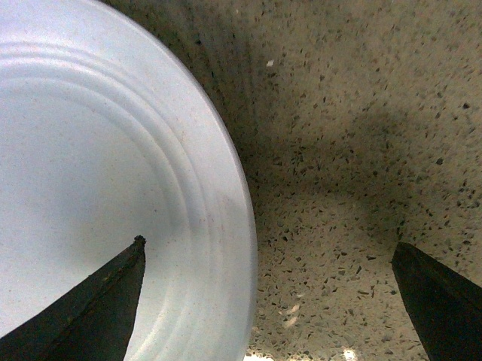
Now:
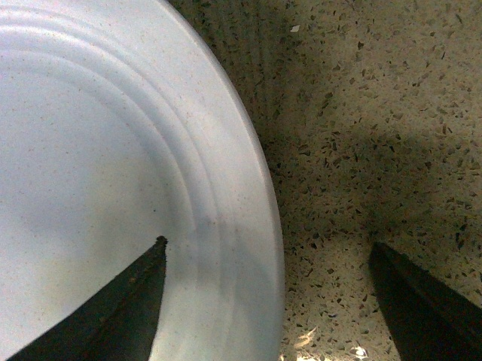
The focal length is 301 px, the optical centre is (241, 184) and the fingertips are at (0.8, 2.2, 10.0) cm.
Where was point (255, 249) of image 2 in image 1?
[236, 242]
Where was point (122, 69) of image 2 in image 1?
[129, 95]
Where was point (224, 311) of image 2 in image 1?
[212, 292]
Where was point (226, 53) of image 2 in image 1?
[214, 82]
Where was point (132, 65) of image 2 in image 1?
[138, 93]
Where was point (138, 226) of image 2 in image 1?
[142, 223]
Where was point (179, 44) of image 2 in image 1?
[176, 78]
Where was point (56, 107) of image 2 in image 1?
[73, 125]
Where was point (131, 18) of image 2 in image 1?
[138, 57]
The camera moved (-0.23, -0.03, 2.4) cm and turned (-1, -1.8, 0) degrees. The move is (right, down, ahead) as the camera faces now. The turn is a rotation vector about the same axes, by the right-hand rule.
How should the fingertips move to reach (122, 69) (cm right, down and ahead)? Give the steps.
In image 1: (129, 95)
Lens distortion: small
Without the rotation = (129, 95) rotated by (1, 1.8, 0) degrees = (139, 90)
Disparity in y = 90 - 69 = 21 px
Pixels from centre = 90 - 184 = -94 px
Depth = (focal length · move down - pixels from centre · move ahead) / disparity = (301 · (-0.03) - (-94) · 2.4) / 21 = (-9.03 - (-225.6)) / 21 = 216.57 / 21 = 10.3 cm
Right of the camera = (x - centre x) · depth / focal length = (122 - 241) · 10.3 / 301 = -4.1 cm
Down from the camera = (y - centre y) · depth / focal length = (69 - 184) · 10.3 / 301 = -3.9 cm
Offset = (right, down, depth) - fingertips = (-4.1, -3.9, 10.3) - (0.8, 2.2, 10.0) = (-4.9, -6.1, 0.3) cm
Between the fingers? no
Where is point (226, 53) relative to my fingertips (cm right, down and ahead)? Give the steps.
In image 1: (214, 82)
Lens distortion: small
Without the rotation = (214, 82) rotated by (1, 1.8, 0) degrees = (223, 76)
Disparity in y = 76 - 53 = 23 px
Pixels from centre = 76 - 184 = -108 px
Depth = (focal length · move down - pixels from centre · move ahead) / disparity = (301 · (-0.03) - (-108) · 2.4) / 23 = (-9.03 - (-259.2)) / 23 = 250.17 / 23 = 10.9 cm
Right of the camera = (x - centre x) · depth / focal length = (226 - 241) · 10.9 / 301 = -0.5 cm
Down from the camera = (y - centre y) · depth / focal length = (53 - 184) · 10.9 / 301 = -4.7 cm
Offset = (right, down, depth) - fingertips = (-0.5, -4.7, 10.9) - (0.8, 2.2, 10.0) = (-1.3, -6.9, 0.9) cm
Between the fingers? no
